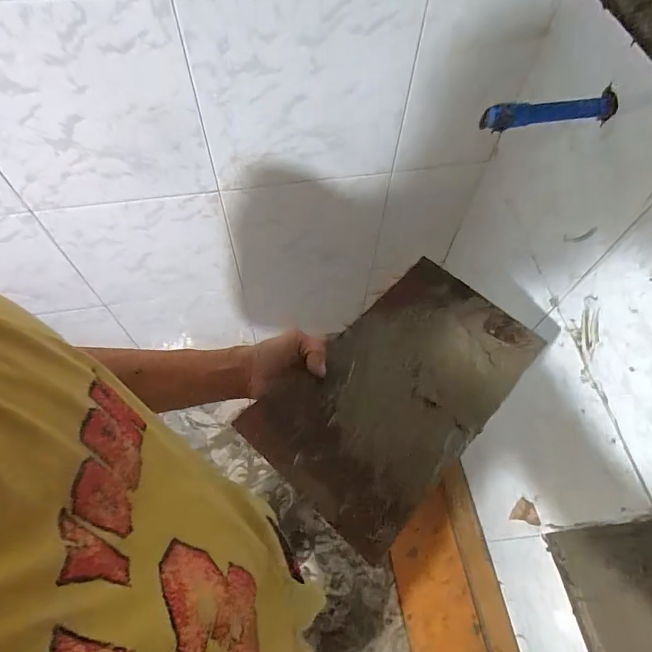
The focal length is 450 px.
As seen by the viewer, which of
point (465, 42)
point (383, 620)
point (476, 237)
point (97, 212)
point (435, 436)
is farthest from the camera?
point (383, 620)

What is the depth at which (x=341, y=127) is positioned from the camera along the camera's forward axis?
698 millimetres

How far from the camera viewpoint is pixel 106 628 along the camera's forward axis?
215 millimetres

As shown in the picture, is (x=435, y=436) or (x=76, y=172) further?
(x=76, y=172)

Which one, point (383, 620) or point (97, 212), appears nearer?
point (97, 212)

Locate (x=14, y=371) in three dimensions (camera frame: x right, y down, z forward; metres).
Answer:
(-0.162, 0.024, 0.233)

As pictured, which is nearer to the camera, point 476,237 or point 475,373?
point 475,373

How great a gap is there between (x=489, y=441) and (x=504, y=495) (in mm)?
117

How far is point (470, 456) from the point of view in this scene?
100.4 cm

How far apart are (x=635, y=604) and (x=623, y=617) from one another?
4.3 cm

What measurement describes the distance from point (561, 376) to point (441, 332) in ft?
0.809

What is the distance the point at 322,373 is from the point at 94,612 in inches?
12.63

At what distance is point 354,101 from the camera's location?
2.167 ft

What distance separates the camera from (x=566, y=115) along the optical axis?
52.5 centimetres

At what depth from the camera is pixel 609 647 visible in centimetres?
69.8

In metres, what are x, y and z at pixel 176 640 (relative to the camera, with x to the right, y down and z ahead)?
(-0.087, 0.183, 0.262)

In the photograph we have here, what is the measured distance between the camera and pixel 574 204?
64.6 cm

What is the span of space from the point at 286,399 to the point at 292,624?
0.230m

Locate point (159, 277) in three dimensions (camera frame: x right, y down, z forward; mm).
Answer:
(-346, -101, 932)

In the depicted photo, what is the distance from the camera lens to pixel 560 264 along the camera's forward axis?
2.223 feet

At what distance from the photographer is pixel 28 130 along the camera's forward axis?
60.5cm

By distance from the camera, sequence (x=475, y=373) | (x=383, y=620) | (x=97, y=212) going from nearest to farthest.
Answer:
(x=475, y=373) → (x=97, y=212) → (x=383, y=620)

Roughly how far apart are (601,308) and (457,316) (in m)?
0.190
